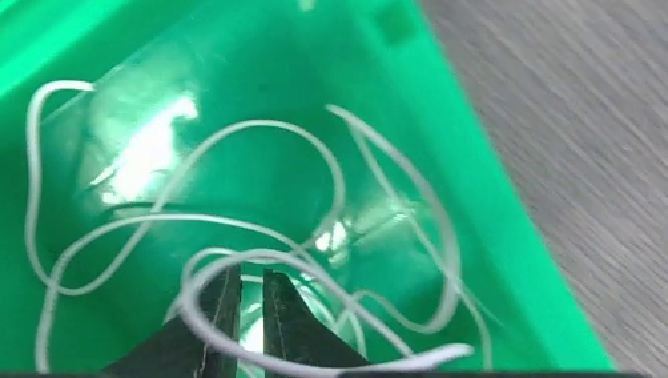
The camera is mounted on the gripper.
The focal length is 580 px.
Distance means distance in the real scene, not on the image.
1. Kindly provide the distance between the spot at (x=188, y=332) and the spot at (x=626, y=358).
approximately 7.1 inches
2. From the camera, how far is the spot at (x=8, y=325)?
approximately 5.3 inches
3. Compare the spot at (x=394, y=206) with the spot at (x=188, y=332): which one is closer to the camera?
the spot at (x=188, y=332)
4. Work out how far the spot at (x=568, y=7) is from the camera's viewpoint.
approximately 7.3 inches
